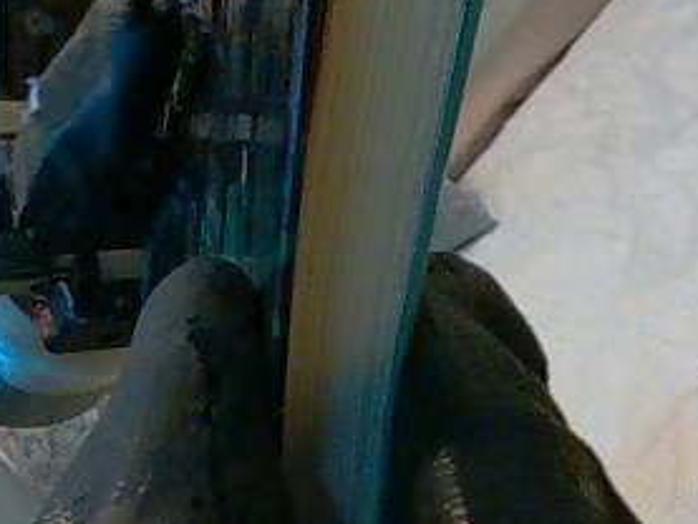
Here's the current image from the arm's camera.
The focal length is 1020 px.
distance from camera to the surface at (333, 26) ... 6.4 centimeters
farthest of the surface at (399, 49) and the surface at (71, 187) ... the surface at (71, 187)
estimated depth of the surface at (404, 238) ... 6.8 centimeters
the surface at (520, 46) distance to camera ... 114.2 centimeters
